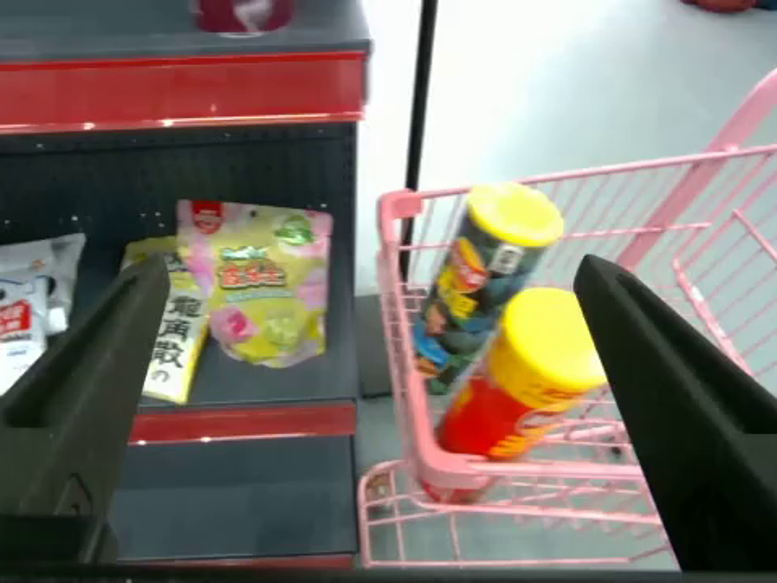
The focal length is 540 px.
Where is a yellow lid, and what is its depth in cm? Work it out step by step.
Position in the image: (512, 209)
Edge pixels: (468, 197), (561, 228)
Size in pixels = √((561 − 468)² + (228 − 197)²) = 98 px
Physical size ≈ 7.0 cm
Distance = focal length × physical size ÷ size in pixels = 540 × 7.0 ÷ 98 = 38.6 cm
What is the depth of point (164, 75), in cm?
32.4
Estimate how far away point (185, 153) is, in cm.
71.3
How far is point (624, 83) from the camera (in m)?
2.230
